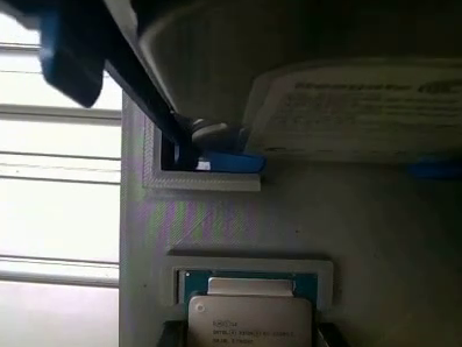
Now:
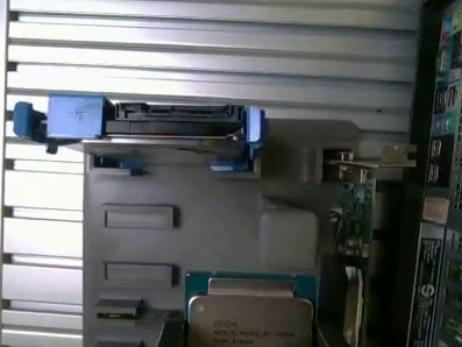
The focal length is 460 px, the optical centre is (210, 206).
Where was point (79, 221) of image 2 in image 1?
[111, 287]
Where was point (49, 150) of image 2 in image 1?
[67, 75]
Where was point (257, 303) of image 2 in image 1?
moved
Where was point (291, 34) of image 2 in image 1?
out of view
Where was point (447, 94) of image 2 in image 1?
out of view
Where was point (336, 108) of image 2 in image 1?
out of view
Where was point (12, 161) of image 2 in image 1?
out of view
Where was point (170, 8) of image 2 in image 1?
out of view
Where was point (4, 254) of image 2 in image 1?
out of view
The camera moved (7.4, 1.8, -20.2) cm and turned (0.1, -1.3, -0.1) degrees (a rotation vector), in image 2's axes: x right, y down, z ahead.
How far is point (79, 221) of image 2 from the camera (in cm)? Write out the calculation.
Same point in image 1: (111, 287)
Lens distortion: small
With the camera's turn undone = (111, 287) rotated by (-0.1, 1.3, 0.1) degrees = (122, 287)
Disparity in y = 287 - 221 = 66 px
Pixels from centre = 287 - 206 = 81 px
Depth = (focal length * move down - pixels from centre * move ahead) / disparity = (460 * 1.8 - 81 * (-20.2)) / 66 = (828 - (-1636.2)) / 66 = 2464.2 / 66 = 37.3 cm
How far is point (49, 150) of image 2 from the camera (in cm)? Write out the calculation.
Same point in image 1: (67, 75)
Lens distortion: small
With the camera's turn undone = (67, 75) rotated by (-0.1, 1.3, 0.1) degrees = (79, 77)
Disparity in y = 77 - 150 = -73 px
Pixels from centre = 77 - 206 = -129 px
Depth = (focal length * move down - pixels from centre * move ahead) / disparity = (460 * 1.8 - (-129) * (-20.2)) / (-73) = (828 - 2605.8) / (-73) = -1777.8 / (-73) = 24.4 cm
